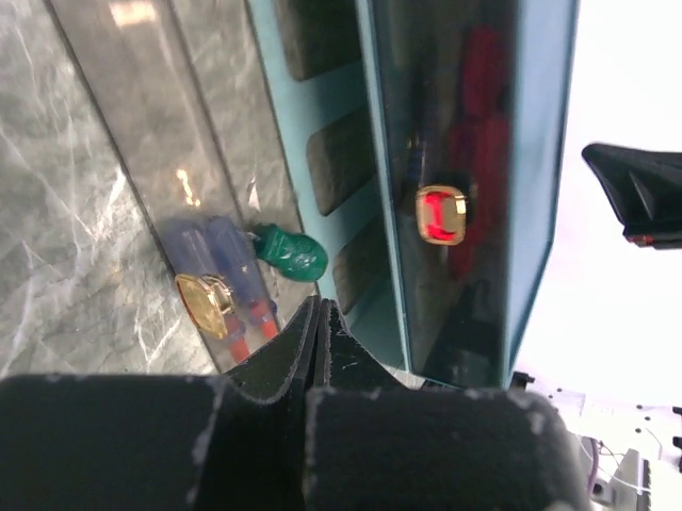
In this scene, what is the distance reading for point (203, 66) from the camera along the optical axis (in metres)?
0.24

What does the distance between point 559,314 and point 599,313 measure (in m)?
0.05

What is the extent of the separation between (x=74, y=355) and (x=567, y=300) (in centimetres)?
62.9

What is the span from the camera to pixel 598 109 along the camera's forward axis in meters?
0.47

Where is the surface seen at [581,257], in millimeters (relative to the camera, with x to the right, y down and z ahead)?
(336, -2, 574)

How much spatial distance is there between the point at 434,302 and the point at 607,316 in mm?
436

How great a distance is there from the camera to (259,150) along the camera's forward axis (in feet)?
0.94

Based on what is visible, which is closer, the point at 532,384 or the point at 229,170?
the point at 229,170

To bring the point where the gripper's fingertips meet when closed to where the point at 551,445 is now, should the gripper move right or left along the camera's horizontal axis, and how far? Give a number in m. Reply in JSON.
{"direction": "right", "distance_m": 0.021}

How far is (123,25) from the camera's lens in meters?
0.20

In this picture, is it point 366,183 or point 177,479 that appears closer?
point 177,479

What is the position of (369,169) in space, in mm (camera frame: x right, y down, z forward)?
(29, -87, 409)

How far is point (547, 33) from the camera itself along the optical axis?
0.822 feet

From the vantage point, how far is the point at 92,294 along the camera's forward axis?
20.4cm

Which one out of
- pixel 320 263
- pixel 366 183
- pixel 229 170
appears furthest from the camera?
pixel 366 183

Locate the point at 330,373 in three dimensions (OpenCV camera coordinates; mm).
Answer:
(-2, 22, 81)

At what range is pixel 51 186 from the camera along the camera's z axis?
0.18 m

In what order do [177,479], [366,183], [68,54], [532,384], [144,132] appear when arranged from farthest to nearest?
[532,384] → [366,183] → [144,132] → [68,54] → [177,479]

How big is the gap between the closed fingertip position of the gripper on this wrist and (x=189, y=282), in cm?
9.3

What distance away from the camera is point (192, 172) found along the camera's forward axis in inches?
9.55

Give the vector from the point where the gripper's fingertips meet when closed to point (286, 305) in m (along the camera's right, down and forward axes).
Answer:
(-0.037, 0.020, 0.188)

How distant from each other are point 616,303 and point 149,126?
628 millimetres

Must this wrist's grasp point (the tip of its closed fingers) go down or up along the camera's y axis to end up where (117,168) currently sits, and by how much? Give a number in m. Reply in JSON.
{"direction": "up", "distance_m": 0.062}

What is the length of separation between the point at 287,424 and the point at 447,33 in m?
0.21

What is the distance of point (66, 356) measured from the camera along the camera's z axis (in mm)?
198

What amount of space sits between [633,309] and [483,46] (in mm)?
534

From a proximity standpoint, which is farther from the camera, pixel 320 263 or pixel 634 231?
pixel 634 231
